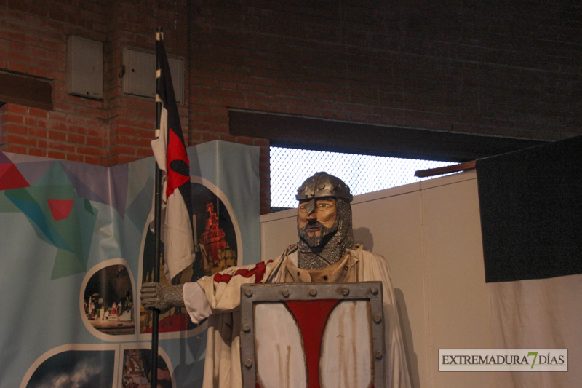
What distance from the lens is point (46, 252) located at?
3281mm

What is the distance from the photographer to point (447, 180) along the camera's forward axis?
2.80 metres

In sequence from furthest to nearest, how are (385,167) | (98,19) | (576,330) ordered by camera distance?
(385,167) → (98,19) → (576,330)

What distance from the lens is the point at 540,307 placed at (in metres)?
2.35

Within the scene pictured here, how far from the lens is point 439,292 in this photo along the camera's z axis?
279 cm

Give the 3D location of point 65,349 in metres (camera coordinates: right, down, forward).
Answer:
(-1.18, 0.82, 3.28)

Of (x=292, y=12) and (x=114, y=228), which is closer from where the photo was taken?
(x=114, y=228)

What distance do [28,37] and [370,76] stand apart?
8.28ft

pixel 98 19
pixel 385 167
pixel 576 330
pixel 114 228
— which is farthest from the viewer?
pixel 385 167

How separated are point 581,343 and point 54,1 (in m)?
3.63

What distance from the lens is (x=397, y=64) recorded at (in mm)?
5109

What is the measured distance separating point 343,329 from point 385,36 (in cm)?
334

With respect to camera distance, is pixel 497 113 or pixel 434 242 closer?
pixel 434 242

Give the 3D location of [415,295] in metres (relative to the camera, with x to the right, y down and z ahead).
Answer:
(0.57, 0.47, 2.90)

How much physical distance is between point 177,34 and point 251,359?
2.69 meters

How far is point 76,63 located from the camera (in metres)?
4.07

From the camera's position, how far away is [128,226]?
3596 mm

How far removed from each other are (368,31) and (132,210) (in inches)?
100

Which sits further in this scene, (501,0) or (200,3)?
(501,0)

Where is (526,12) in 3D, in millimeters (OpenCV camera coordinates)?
(2108, -1629, 5613)

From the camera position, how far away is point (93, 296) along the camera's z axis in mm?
3447

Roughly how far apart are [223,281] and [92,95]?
192cm

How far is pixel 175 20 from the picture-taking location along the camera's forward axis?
4.34 m
